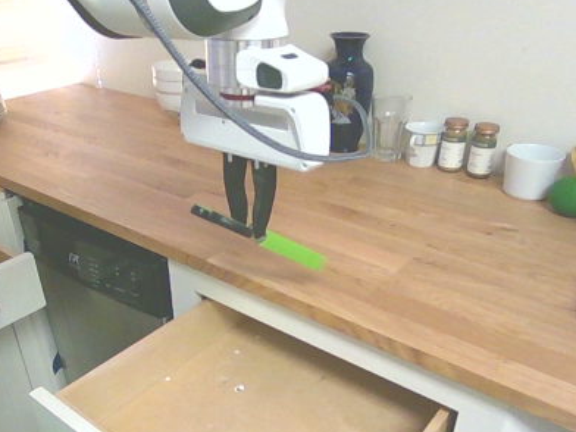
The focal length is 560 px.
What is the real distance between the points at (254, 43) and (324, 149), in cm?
12.3
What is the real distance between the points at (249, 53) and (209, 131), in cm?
12.0
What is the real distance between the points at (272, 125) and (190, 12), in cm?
15.2
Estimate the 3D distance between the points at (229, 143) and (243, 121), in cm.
3.4
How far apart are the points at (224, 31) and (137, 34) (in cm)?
8.9
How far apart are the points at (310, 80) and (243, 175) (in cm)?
15.1
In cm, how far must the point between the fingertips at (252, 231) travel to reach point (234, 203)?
4.1
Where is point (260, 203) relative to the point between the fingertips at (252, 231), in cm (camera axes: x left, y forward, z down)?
-1.0, -4.2, -2.8
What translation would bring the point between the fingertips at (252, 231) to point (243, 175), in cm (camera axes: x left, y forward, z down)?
1.1, -2.9, -6.3
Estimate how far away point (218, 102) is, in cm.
62.8
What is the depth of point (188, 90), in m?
0.653
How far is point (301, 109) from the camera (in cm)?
54.8
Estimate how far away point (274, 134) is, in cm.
58.9
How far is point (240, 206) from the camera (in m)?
0.679
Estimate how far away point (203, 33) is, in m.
0.493
